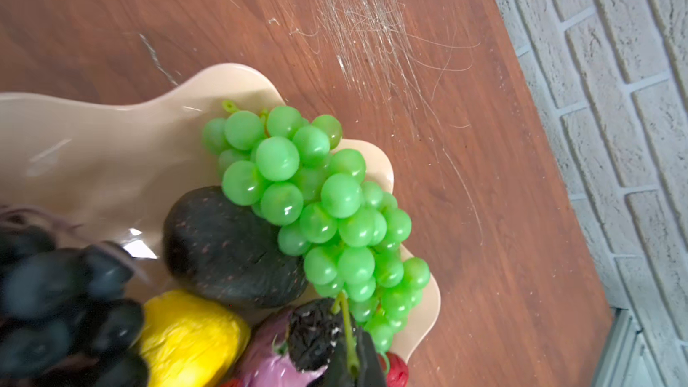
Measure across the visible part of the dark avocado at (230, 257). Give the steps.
Physical size ≈ 7.7 cm
Edge pixels: (168, 214), (293, 300)
Size in pixels = √((293 - 168)² + (300 - 214)²) = 152 px
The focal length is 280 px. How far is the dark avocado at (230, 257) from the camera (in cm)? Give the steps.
Distance from the camera = focal length × physical size / size in pixels = 280 × 7.7 / 152 = 14.2 cm
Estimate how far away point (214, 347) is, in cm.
13.6
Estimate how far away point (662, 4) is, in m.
0.377
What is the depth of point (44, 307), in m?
0.086
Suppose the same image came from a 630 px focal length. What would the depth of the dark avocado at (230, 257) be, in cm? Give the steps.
Distance from the camera = focal length × physical size / size in pixels = 630 × 7.7 / 152 = 31.9 cm
